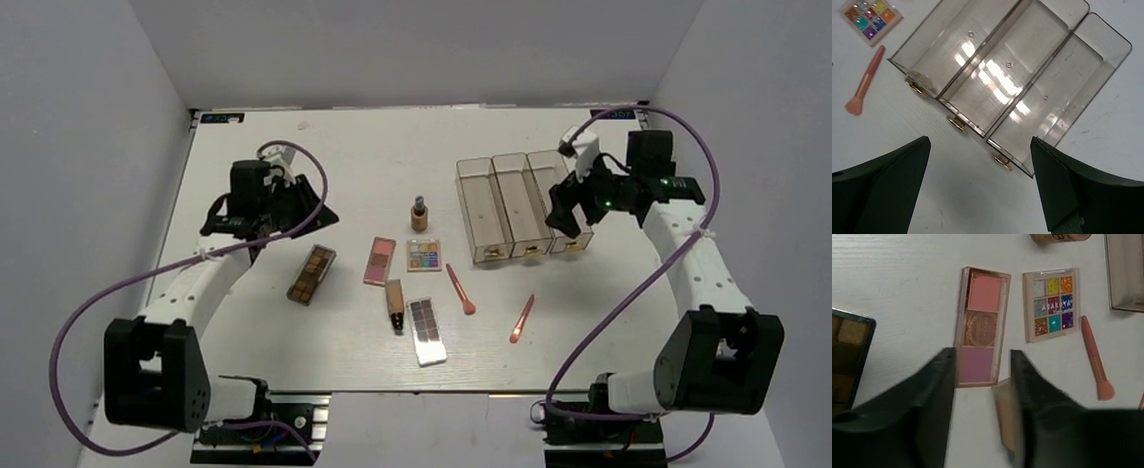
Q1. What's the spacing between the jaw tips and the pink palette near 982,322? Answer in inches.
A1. 6.1 inches

